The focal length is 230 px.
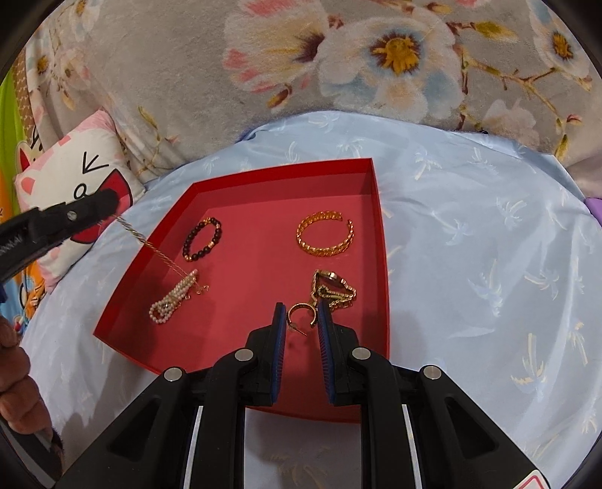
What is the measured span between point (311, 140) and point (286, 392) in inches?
12.08

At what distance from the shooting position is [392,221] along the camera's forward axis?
0.737ft

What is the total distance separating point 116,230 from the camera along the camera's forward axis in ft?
1.17

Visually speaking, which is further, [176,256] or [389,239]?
[176,256]

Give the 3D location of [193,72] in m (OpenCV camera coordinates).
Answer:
(-0.184, -0.306, 0.272)

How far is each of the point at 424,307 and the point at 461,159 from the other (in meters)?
0.20

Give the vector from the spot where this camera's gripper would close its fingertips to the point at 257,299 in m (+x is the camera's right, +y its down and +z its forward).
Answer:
(-0.041, 0.004, 0.070)

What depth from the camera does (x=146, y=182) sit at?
18.99 inches

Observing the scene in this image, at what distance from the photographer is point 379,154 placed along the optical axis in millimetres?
264

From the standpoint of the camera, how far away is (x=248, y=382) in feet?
0.22

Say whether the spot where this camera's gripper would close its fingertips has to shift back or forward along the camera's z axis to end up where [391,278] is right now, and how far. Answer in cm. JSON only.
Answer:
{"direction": "forward", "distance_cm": 5.5}

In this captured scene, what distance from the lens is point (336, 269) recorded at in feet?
0.67

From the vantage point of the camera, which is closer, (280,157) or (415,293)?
(415,293)

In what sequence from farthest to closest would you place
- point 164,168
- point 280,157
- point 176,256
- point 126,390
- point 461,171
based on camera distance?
1. point 164,168
2. point 280,157
3. point 176,256
4. point 461,171
5. point 126,390

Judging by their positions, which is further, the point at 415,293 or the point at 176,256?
the point at 176,256

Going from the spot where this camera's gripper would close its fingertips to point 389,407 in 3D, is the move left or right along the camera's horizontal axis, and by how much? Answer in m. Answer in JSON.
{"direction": "right", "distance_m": 0.024}

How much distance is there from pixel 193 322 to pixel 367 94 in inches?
14.68

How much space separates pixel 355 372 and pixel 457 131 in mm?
386

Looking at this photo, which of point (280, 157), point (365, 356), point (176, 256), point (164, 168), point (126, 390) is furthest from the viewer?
point (164, 168)

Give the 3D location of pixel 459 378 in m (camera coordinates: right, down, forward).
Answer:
(0.107, 0.085, 0.115)

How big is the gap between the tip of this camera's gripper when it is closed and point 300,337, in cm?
4.7

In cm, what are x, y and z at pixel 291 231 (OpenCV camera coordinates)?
(-1.3, -2.3, 25.0)

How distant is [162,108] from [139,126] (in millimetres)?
101

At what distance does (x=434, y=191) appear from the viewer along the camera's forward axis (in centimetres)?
22.3

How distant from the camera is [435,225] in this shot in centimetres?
20.9

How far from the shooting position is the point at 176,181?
0.39 meters

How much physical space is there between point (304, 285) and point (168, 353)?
0.14 metres
